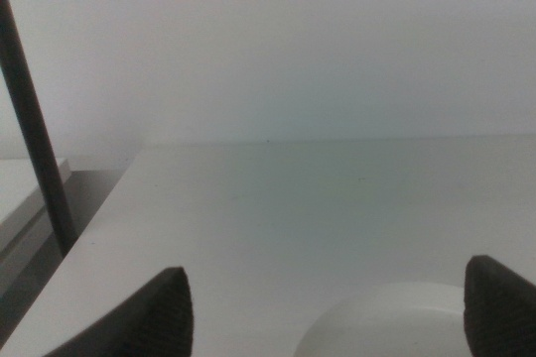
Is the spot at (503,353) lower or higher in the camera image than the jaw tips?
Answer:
lower
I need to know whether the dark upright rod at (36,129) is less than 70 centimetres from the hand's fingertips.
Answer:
yes
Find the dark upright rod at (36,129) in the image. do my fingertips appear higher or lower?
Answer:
lower
